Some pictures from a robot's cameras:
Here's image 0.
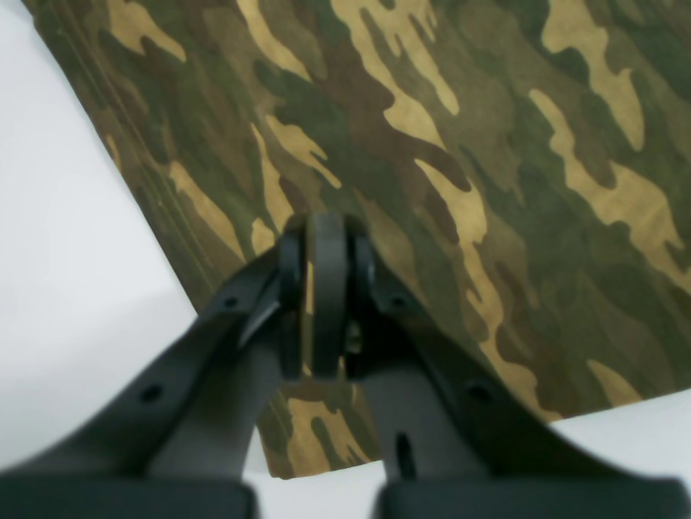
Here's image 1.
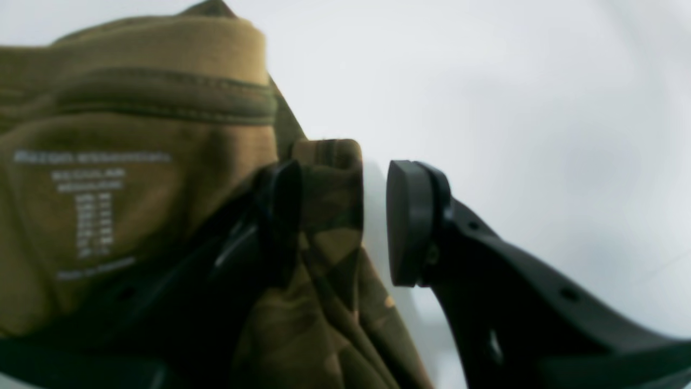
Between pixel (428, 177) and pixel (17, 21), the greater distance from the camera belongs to pixel (17, 21).
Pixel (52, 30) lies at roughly 5 inches from the camera.
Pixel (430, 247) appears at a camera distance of 3 inches.
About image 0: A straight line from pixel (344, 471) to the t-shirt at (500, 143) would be 7 inches long.
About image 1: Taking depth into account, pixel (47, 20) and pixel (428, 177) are 7 inches apart.
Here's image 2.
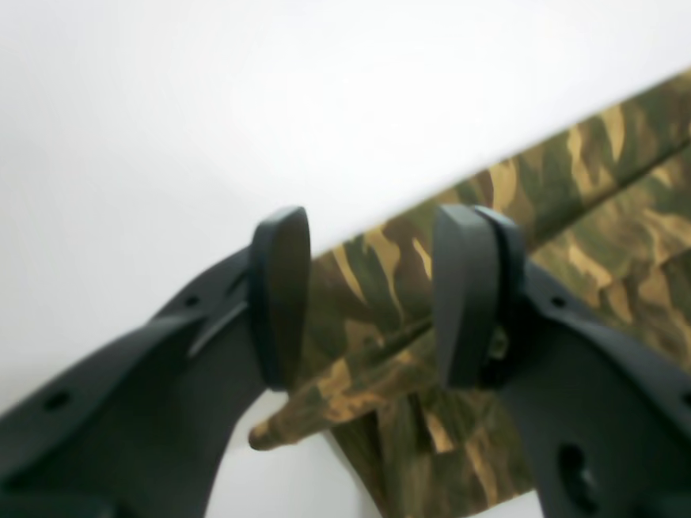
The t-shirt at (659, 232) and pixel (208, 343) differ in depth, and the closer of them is pixel (208, 343).
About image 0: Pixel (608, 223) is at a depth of 7 inches.
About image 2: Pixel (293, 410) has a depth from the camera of 8 inches.
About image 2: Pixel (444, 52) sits 9 inches from the camera.
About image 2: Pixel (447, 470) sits 9 inches from the camera.
